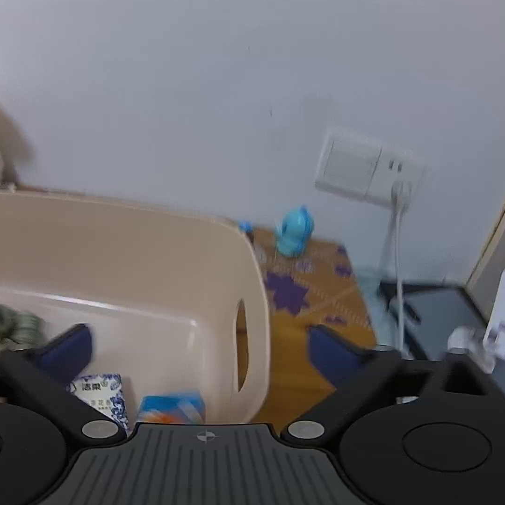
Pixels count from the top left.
[INFO] true length of the small blue toy near [296, 229]: 77 mm.
[INFO] width (the small blue toy near [296, 229]): 49 mm.
[INFO] depth reading for the small blue toy near [296, 229]: 477 mm.
